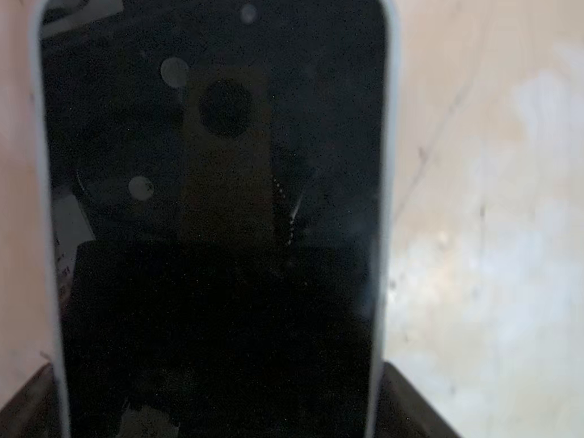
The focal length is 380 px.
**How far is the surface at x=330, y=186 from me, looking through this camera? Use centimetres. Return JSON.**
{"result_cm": 8.6}

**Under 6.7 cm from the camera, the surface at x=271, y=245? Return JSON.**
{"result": false}

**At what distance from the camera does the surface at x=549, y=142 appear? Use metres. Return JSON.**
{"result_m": 0.108}

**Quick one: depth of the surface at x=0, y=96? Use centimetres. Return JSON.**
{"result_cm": 7.7}

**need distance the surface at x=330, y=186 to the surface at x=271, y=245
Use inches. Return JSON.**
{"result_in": 0.7}

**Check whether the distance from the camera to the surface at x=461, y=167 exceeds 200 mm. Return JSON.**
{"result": false}

